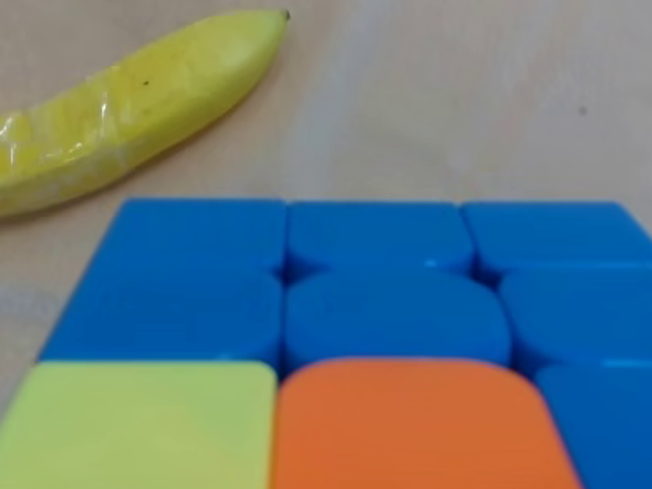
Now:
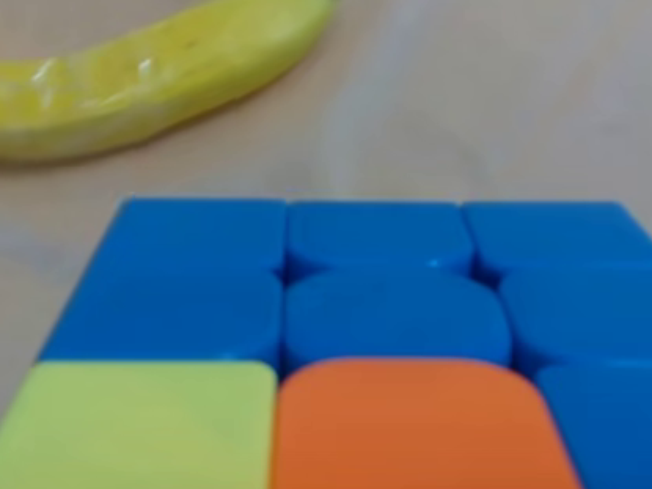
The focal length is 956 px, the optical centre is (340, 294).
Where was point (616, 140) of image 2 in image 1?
[582, 124]
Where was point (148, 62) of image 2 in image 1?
[106, 105]
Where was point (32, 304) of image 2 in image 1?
[24, 357]
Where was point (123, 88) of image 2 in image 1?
[85, 134]
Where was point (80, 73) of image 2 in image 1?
[42, 124]
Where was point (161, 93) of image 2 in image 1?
[123, 134]
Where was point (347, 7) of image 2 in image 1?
[300, 25]
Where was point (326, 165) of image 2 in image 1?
[296, 185]
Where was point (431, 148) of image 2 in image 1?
[399, 155]
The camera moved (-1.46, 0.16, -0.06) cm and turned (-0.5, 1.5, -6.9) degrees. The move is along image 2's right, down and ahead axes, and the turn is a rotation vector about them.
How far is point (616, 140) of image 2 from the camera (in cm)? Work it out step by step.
Match in image 1: (582, 124)
Lens distortion: small
Without the rotation = (582, 124) rotated by (0.5, -1.5, 6.9) degrees = (575, 145)
Parallax in x = 575 - 616 = -41 px
Pixels from centre = 575 - 340 = 235 px
Depth = (focal length * move right - pixels from centre * move ahead) / parallax = (956 * (-1.46) - 235 * (-0.06)) / (-41) = (-1395.76 - (-14.1)) / (-41) = -1381.66 / (-41) = 33.7 cm
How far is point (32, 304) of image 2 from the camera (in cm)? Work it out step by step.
Match in image 1: (24, 357)
Lens distortion: small
Without the rotation = (24, 357) rotated by (0.5, -1.5, 6.9) degrees = (-9, 309)
Parallax in x = -9 - 32 = -41 px
Pixels from centre = -9 - 340 = -349 px
Depth = (focal length * move right - pixels from centre * move ahead) / parallax = (956 * (-1.46) - (-349) * (-0.06)) / (-41) = (-1395.76 - 20.94) / (-41) = -1416.7 / (-41) = 34.6 cm
